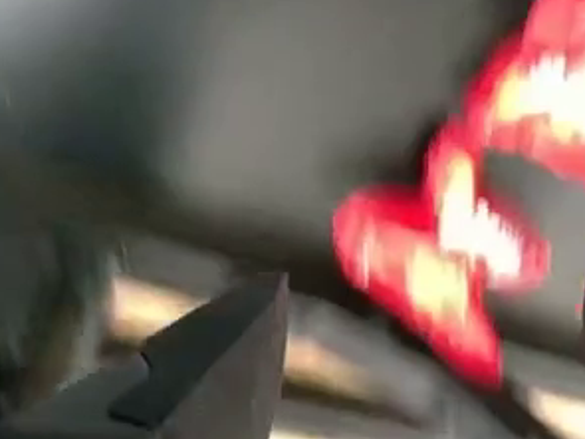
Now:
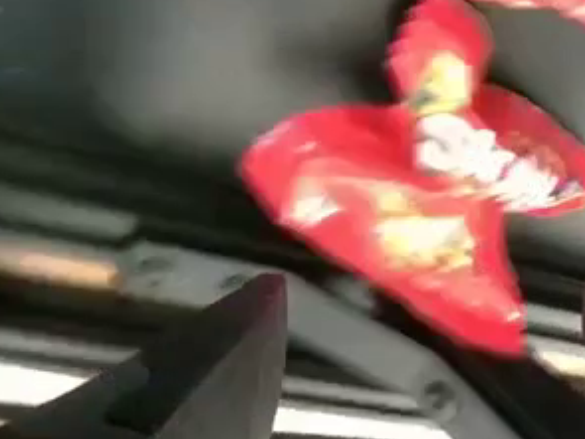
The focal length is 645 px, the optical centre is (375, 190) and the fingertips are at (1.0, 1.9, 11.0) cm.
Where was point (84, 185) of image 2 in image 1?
[215, 240]
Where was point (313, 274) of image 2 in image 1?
[360, 311]
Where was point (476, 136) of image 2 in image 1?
[475, 215]
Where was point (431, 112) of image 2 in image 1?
[449, 197]
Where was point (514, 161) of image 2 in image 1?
[500, 237]
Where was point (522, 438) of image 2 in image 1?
[502, 422]
